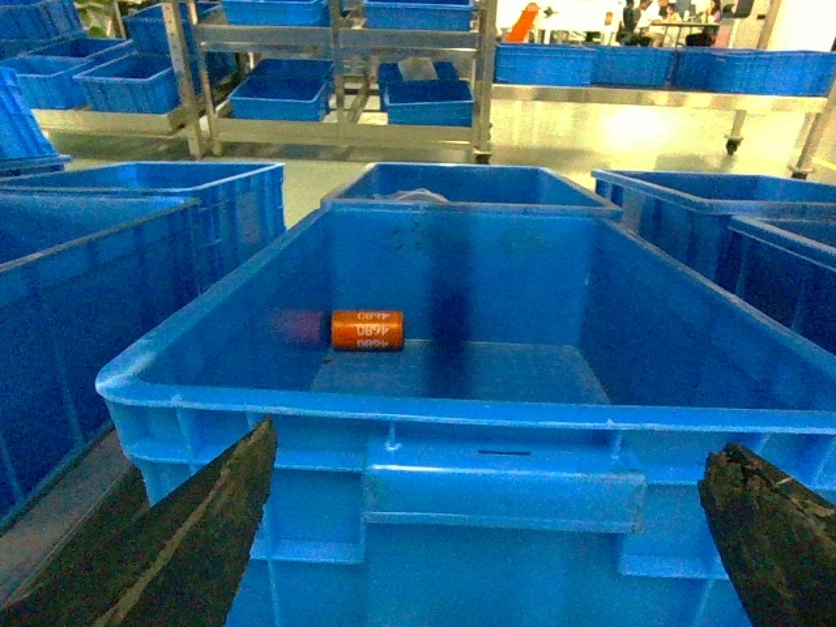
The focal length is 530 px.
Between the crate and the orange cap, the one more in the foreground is the crate.
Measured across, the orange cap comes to 4.3 centimeters.
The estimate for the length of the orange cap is 8.0 centimeters.
